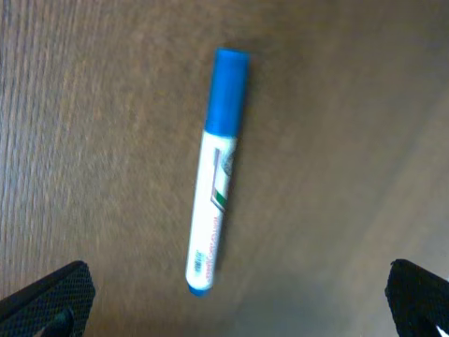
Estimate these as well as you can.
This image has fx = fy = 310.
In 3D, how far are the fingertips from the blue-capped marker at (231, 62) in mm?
91
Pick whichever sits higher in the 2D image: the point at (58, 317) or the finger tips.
the finger tips
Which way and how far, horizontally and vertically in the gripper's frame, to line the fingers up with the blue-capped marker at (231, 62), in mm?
5 to the left / 55 up
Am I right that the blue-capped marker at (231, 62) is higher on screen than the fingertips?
yes
